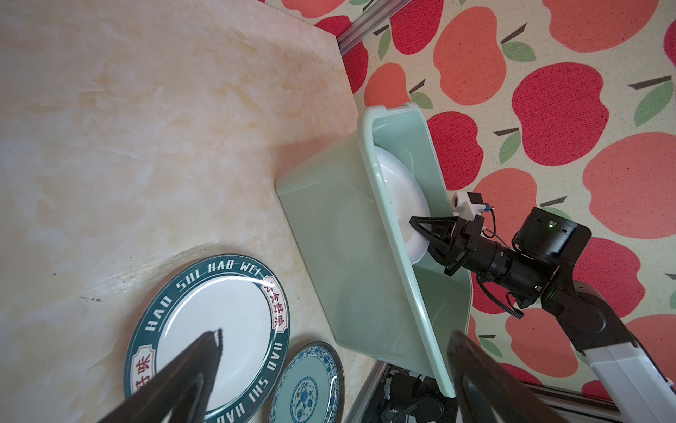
Report the distance the plastic bin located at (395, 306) lies ahead of the fingertips along the gripper's heading.
15.4 cm

left/right distance from the fingertips to the plastic bin
7.9 cm to the right

